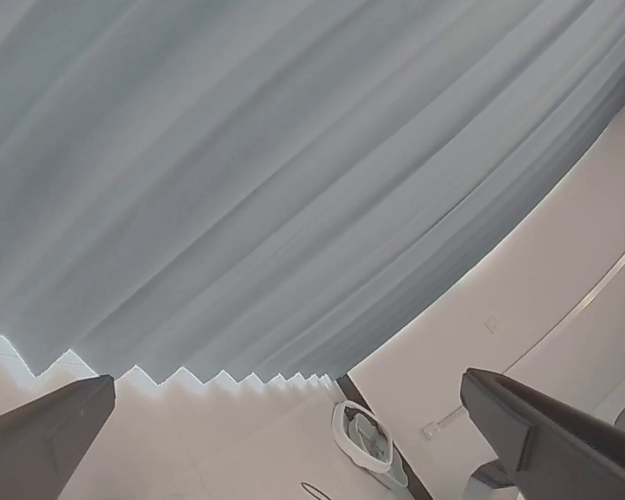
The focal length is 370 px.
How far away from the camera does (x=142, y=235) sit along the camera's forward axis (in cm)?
66.1

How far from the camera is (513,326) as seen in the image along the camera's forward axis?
2.052m

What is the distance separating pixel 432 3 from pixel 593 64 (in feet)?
3.645

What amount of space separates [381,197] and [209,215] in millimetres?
473

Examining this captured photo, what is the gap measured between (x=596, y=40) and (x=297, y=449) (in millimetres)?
1907

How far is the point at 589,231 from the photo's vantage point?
1954 millimetres

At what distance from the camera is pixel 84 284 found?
680 millimetres

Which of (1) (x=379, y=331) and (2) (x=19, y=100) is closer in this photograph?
(2) (x=19, y=100)

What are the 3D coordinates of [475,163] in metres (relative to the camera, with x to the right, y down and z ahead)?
(0.522, -0.263, 1.123)

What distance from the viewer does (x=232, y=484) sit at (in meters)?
1.011

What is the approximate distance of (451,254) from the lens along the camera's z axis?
1671 mm

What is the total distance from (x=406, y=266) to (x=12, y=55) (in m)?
1.354

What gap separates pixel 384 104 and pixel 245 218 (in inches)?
14.66

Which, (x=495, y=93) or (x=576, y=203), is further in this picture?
(x=576, y=203)

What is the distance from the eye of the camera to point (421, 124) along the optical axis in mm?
808

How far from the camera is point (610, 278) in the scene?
73.34 inches

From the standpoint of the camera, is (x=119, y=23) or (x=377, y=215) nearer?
(x=119, y=23)

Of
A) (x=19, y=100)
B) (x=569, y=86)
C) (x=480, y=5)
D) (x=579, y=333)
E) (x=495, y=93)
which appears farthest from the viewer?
(x=579, y=333)

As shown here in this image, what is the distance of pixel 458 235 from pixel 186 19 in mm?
1387

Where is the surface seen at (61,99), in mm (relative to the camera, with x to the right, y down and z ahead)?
(-323, -187, 392)

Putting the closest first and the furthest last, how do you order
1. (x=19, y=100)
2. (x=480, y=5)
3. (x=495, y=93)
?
1. (x=19, y=100)
2. (x=480, y=5)
3. (x=495, y=93)

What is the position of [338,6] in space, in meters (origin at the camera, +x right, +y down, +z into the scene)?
(0.046, -0.376, 0.509)

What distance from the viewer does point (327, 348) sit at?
1700 mm
